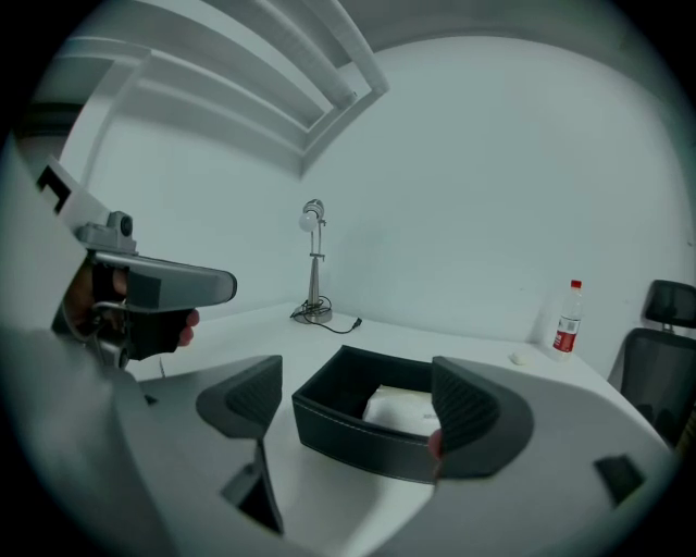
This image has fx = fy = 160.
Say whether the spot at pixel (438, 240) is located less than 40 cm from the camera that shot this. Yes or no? No
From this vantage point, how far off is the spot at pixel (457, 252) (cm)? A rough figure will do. Its depth is about 48 cm.
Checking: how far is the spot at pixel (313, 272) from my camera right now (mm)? Around 601 mm.
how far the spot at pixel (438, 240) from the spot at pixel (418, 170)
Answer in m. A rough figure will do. My estimate is 0.28 m.
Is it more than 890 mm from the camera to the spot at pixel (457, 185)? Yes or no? No
